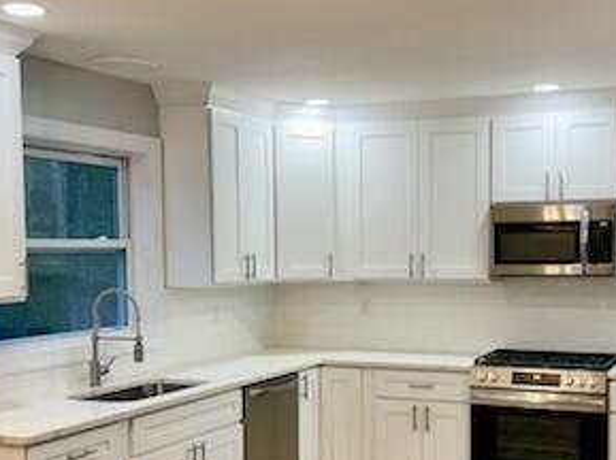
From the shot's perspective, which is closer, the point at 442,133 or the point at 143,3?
the point at 143,3

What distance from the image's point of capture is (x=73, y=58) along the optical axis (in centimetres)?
429

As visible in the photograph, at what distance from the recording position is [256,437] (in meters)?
4.69

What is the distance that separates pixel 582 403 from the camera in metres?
4.59

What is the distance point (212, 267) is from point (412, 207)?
1.31 metres

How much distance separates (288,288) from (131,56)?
230cm

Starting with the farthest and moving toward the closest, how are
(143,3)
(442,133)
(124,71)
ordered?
(442,133) > (124,71) > (143,3)

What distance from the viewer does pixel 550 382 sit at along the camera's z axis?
4.68 m

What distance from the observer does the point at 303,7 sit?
335 centimetres

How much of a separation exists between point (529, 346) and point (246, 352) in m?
1.77

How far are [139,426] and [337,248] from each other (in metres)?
2.18

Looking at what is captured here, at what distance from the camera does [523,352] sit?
17.2 ft

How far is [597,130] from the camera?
197 inches

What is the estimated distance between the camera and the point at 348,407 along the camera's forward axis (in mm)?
5292

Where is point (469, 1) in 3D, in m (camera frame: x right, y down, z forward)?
(0.57, -0.80, 3.23)

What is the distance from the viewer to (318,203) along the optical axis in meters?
5.68

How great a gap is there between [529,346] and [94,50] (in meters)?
2.97

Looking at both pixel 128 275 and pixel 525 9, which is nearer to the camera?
pixel 525 9

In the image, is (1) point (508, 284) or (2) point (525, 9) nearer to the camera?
(2) point (525, 9)

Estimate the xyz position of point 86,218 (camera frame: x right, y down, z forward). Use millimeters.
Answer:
(-1098, -48, 4671)

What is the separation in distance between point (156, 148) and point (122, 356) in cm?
113

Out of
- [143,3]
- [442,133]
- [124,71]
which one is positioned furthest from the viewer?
[442,133]

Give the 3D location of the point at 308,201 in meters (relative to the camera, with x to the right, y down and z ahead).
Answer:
(0.01, -0.17, 5.66)
